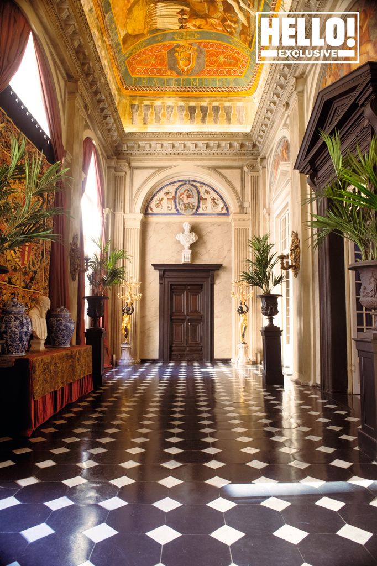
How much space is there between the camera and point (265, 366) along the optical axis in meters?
6.84

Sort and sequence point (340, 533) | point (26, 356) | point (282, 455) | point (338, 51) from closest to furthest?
point (340, 533) → point (282, 455) → point (26, 356) → point (338, 51)

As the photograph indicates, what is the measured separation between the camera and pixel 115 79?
10.6 m

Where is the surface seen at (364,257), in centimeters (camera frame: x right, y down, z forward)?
(149, -21, 329)

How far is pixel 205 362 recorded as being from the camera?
1091 cm

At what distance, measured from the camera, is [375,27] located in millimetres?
4574

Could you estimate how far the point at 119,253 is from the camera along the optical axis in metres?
8.35

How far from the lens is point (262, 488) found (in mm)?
2572

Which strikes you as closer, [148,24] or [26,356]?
[26,356]

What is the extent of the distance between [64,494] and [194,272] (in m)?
9.24

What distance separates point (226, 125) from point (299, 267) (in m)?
6.29

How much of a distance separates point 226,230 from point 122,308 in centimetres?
388

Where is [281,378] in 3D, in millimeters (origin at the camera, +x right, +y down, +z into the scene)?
(1626, 1684, 6801)

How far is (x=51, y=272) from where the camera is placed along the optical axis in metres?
6.25

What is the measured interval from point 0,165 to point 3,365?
7.38 feet

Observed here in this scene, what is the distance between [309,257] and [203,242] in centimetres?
511

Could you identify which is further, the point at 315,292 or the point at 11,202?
the point at 315,292

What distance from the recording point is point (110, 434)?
3787 mm

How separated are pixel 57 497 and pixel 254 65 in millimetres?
11023

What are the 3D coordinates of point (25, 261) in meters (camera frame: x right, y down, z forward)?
(-2.25, -0.29, 5.36)

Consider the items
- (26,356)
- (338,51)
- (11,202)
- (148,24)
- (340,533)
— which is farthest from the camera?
(148,24)

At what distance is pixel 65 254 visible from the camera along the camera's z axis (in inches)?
269

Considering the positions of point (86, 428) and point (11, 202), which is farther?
point (11, 202)
